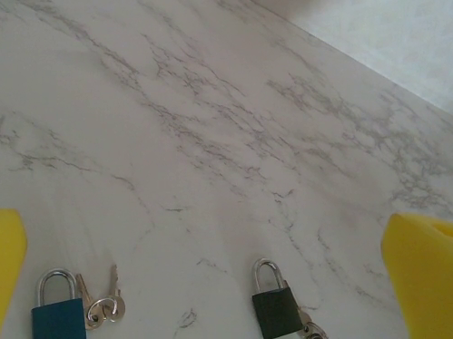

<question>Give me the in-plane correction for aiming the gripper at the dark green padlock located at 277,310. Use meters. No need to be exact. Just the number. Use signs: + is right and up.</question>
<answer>[0.05, -0.16]</answer>
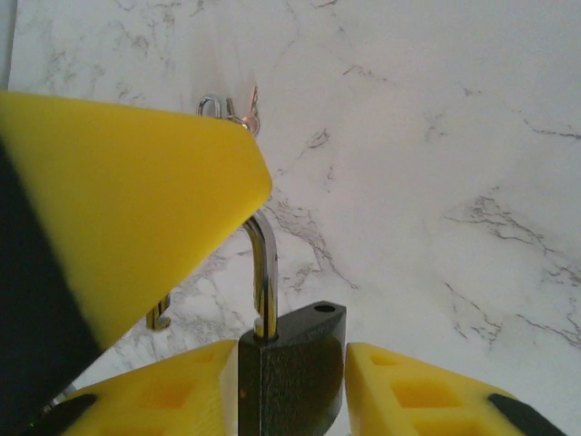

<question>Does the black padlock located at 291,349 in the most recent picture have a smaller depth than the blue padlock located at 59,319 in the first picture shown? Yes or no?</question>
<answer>yes</answer>
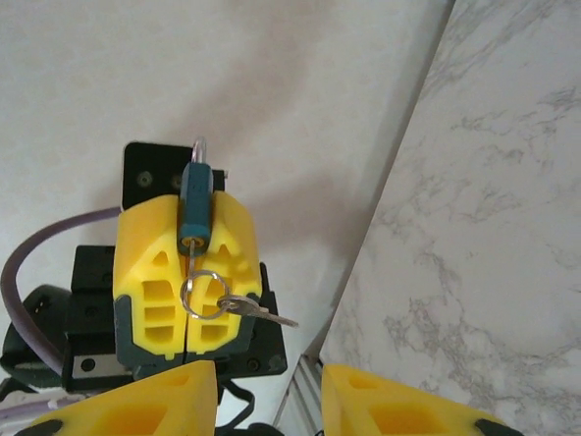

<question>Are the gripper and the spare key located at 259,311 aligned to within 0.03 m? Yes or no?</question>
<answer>yes</answer>
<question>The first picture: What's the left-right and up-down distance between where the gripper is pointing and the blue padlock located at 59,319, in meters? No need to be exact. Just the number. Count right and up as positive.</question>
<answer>[-0.07, -0.10]</answer>
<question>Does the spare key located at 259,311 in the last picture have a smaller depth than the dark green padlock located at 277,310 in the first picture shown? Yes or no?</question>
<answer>yes</answer>
